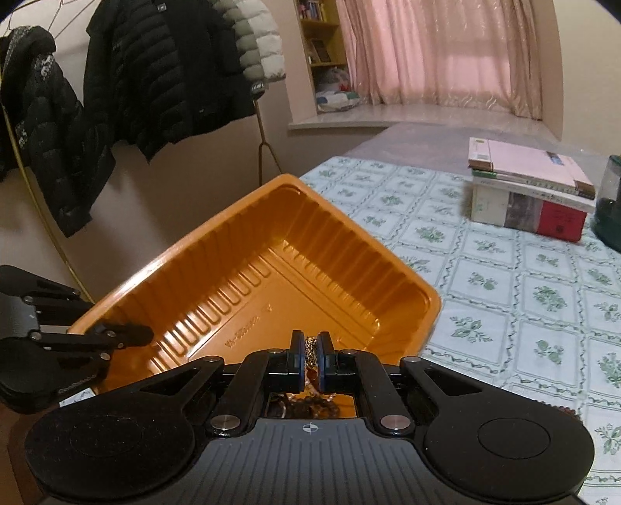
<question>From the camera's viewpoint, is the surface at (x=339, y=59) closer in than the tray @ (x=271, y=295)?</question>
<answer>No.</answer>
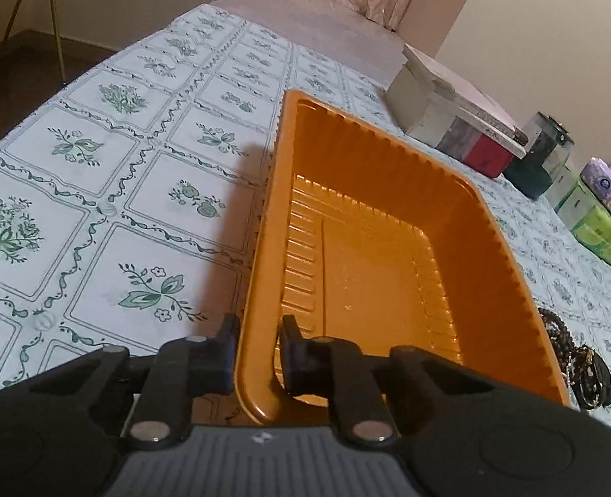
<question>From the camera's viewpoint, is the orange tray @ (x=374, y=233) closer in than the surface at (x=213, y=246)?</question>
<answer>No.</answer>
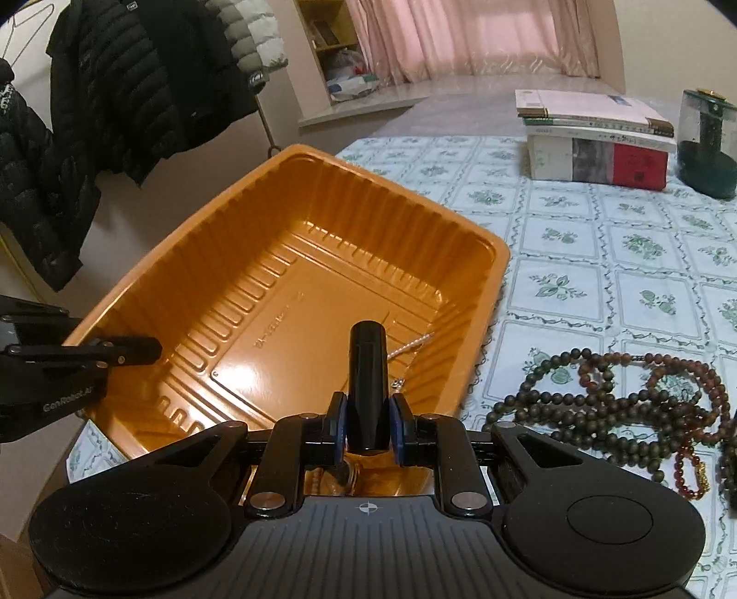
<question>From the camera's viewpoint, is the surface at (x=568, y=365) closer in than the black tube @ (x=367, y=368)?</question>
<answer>No.</answer>
